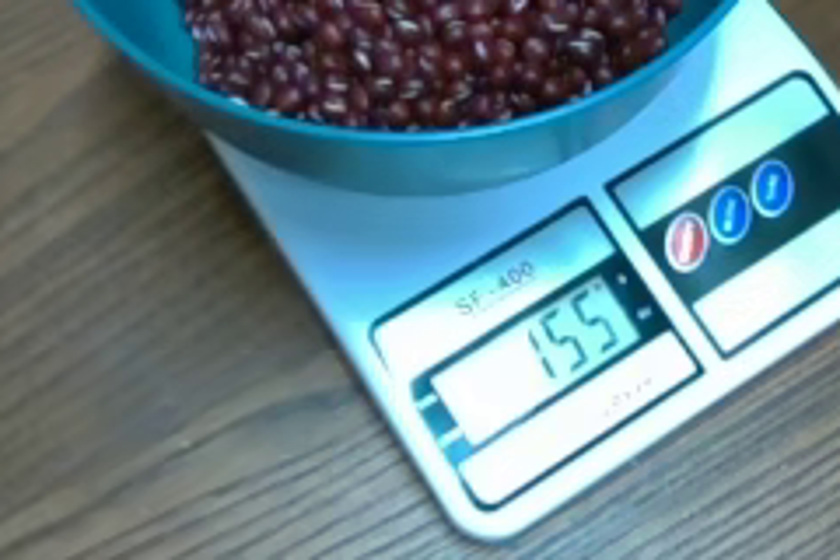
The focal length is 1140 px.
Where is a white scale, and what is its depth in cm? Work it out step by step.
Location: (558, 306)
Opposite edges: (348, 352), (811, 57)
Apparent span = sqrt((811 - 348)**2 + (352 - 57)**2) = 549 px
Physical span ~ 15.1 cm
Depth = focal length * physical span / apparent span = 1140 * 15.1 / 549 = 31.4 cm
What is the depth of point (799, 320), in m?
0.297
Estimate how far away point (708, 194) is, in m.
0.302
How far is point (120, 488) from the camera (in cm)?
29.1
